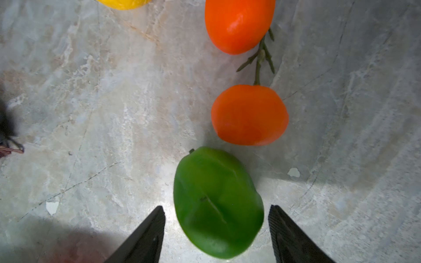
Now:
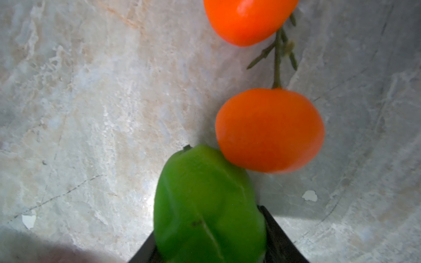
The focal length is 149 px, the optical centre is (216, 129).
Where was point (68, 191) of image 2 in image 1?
[89, 178]
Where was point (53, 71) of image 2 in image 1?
[83, 76]
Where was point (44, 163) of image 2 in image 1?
[70, 153]
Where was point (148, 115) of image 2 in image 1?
[161, 110]
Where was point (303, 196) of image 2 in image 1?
[288, 173]
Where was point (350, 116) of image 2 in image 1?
[321, 105]
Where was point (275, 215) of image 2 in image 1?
[266, 191]
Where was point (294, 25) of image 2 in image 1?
[274, 37]
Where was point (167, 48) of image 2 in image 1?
[177, 55]
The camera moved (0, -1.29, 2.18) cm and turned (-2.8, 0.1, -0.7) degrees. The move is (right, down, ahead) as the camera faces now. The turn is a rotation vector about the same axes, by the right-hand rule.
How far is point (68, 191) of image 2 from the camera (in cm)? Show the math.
Same point in image 1: (89, 178)
Lens distortion: small
Corrected for the turn = (89, 178) rotated by (2.8, -0.1, 0.7) degrees = (90, 169)
Shift in x = 90 - 68 = 22 px
Pixels from centre = 90 - 216 = -126 px
Depth = (focal length * move right - pixels from centre * move ahead) / shift = (149 * 0 - (-126) * 2.18) / 22 = (0 - (-274.68)) / 22 = 274.68 / 22 = 12.5 cm
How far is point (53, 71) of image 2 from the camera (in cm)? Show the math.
Same point in image 1: (83, 76)
Lens distortion: small
Corrected for the turn = (83, 76) rotated by (2.8, -0.1, 0.7) degrees = (81, 66)
Shift in x = 81 - 53 = 28 px
Pixels from centre = 81 - 216 = -135 px
Depth = (focal length * move right - pixels from centre * move ahead) / shift = (149 * 0 - (-135) * 2.18) / 28 = (0 - (-294.3)) / 28 = 294.3 / 28 = 10.5 cm
